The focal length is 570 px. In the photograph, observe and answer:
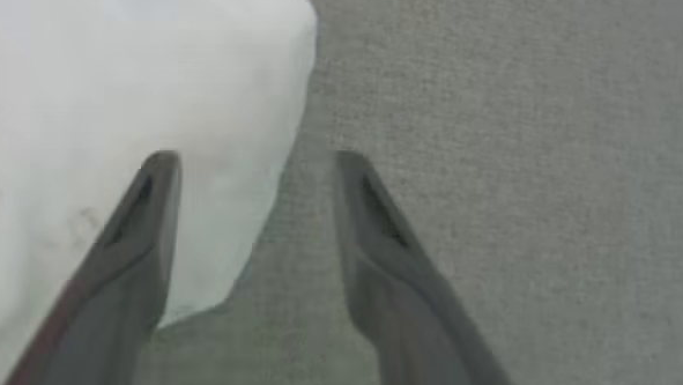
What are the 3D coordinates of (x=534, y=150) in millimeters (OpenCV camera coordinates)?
(65, -15, 204)

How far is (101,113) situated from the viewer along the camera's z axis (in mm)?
139

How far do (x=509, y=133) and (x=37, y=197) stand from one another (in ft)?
0.488

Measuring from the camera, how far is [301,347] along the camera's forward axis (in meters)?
0.157

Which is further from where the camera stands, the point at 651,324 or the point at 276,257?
the point at 651,324

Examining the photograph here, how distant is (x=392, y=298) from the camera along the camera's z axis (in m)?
0.085

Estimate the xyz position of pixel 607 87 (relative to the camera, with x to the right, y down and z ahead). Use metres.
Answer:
(0.099, -0.040, 0.226)

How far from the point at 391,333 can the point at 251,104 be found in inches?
3.56

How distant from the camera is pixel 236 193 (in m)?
0.154

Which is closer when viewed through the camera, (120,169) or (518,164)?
(120,169)

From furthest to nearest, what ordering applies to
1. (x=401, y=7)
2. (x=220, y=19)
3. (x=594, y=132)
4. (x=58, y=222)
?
1. (x=594, y=132)
2. (x=401, y=7)
3. (x=220, y=19)
4. (x=58, y=222)

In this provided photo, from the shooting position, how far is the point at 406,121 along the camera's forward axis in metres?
0.180

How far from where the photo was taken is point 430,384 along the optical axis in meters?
0.074

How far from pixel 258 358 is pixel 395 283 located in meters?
0.078

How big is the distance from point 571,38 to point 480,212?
0.271 feet

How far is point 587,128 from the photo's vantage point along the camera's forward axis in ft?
0.713

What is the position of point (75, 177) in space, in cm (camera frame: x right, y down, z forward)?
(-6.7, -0.3, 13.5)

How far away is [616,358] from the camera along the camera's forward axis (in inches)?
8.24

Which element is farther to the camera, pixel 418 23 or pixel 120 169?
pixel 418 23

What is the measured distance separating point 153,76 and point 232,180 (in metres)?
0.036

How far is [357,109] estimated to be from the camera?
17.3 cm

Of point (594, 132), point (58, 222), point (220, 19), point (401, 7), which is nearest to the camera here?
point (58, 222)

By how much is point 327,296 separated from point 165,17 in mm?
90
